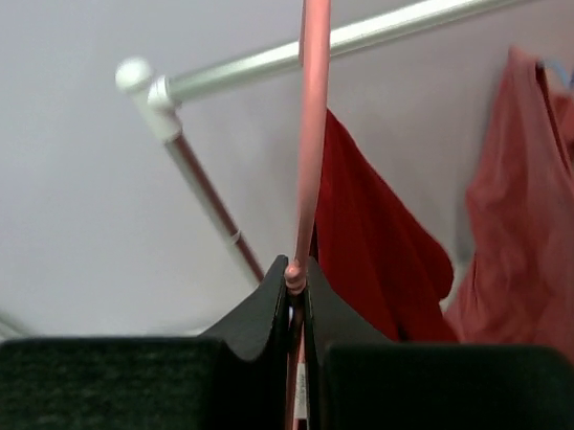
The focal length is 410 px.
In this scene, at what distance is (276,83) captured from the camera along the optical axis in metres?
0.521

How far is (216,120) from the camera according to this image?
21.99 inches

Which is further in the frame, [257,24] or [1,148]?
[1,148]

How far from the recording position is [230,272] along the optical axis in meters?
0.777

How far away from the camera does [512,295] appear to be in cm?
60.0

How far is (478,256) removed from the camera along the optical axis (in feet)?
2.093

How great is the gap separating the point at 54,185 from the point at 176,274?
0.260 m

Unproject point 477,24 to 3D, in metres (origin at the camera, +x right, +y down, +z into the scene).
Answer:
(0.224, -0.225, 0.470)

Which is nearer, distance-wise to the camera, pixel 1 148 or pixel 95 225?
pixel 1 148

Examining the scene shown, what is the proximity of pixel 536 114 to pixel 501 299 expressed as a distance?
335 millimetres

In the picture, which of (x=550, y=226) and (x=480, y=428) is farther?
(x=550, y=226)

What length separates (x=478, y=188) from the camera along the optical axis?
580mm

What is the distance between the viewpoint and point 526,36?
479 mm

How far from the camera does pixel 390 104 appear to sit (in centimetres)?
54.2

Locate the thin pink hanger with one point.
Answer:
(313, 119)

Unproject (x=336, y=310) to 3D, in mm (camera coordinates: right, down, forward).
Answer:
(12, 22, 95)

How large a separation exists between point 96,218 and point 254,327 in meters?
0.670

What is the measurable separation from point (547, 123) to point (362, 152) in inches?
10.60
